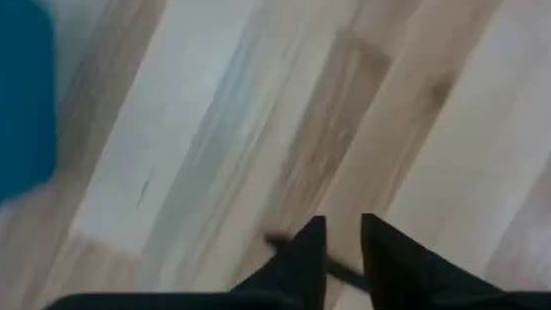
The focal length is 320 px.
**Fingertips to the loose dark pen @ column 340, row 271: how far? Use a full sentence.**
Distance from the claw tips to the loose dark pen @ column 340, row 271 is estimated at 0.120 m.

